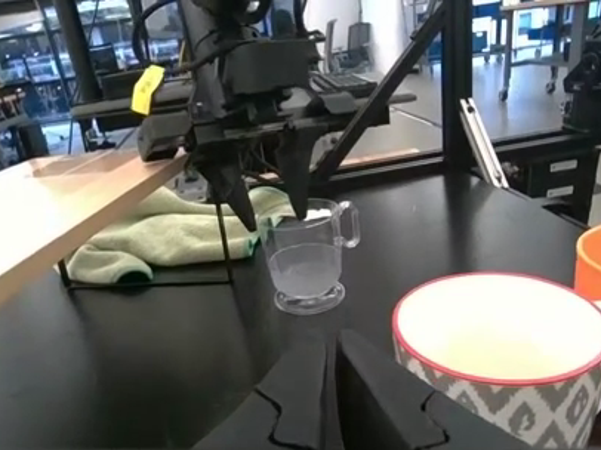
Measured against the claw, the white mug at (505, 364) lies right.
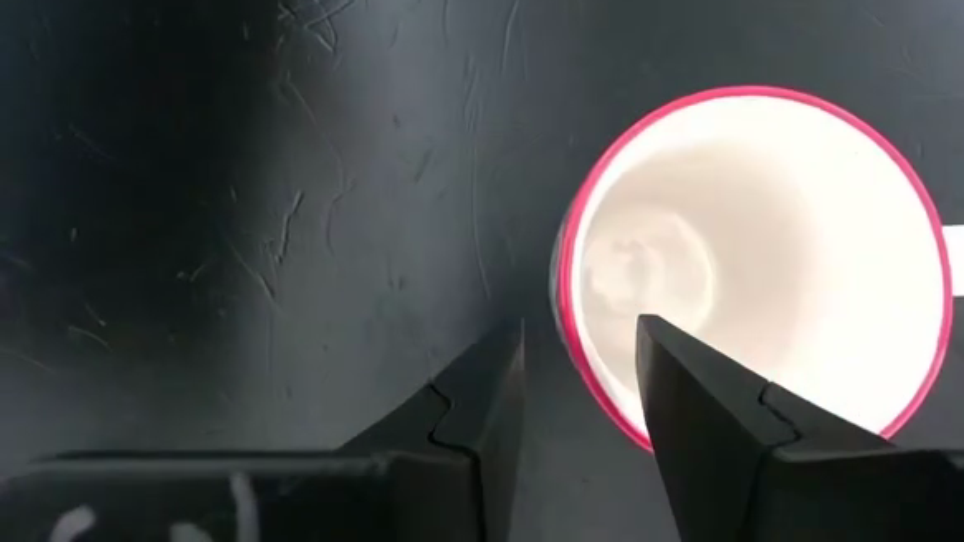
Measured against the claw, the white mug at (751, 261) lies right.
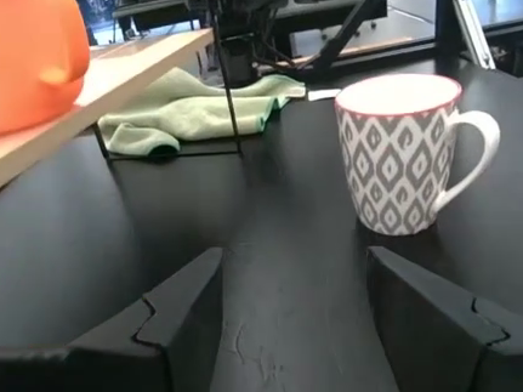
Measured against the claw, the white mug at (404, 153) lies right.
